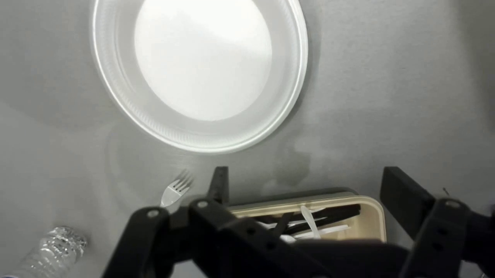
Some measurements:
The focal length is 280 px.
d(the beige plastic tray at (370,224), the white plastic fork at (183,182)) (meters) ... 0.25
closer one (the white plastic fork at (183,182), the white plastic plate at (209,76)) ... white plastic plate
